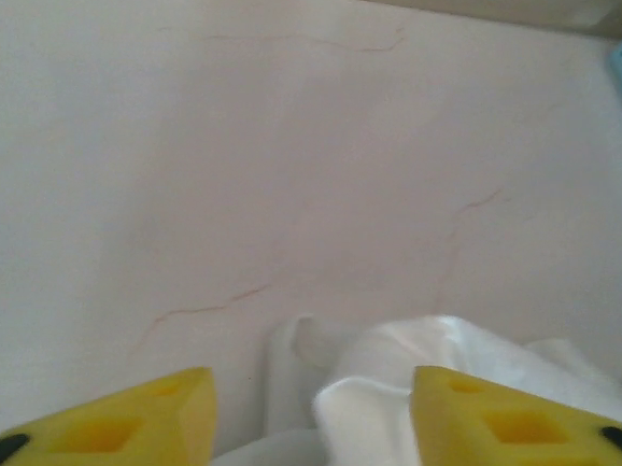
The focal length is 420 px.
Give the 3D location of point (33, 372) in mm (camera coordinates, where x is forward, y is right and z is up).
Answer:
(208, -138, -70)

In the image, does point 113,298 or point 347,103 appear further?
point 347,103

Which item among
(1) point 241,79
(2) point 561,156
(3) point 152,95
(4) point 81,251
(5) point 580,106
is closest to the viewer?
(4) point 81,251

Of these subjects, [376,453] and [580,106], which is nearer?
[376,453]

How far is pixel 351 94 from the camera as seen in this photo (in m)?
0.355

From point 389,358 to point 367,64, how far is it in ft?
0.933

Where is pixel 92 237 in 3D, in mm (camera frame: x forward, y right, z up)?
(243, -127, -2)

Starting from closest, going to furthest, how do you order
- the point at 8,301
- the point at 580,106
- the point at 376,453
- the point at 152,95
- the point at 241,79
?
the point at 376,453 < the point at 8,301 < the point at 152,95 < the point at 241,79 < the point at 580,106

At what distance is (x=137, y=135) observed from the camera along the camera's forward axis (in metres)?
0.278

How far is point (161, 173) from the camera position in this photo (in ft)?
0.894

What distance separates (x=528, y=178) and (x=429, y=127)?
0.343 feet

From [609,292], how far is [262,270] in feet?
0.984

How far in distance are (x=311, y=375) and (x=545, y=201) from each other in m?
0.270

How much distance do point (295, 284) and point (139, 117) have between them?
0.154 metres

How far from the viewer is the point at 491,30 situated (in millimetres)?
462

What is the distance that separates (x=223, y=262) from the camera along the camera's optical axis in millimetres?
262

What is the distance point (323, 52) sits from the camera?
1.196 feet

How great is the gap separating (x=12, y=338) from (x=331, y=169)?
222mm

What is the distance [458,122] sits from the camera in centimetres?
38.5

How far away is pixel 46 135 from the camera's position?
0.258 m

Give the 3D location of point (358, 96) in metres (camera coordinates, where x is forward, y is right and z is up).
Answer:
(0.357, 0.040, 0.116)

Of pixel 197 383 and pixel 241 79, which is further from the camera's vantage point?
pixel 241 79

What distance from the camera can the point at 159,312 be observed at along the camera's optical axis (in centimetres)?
23.9
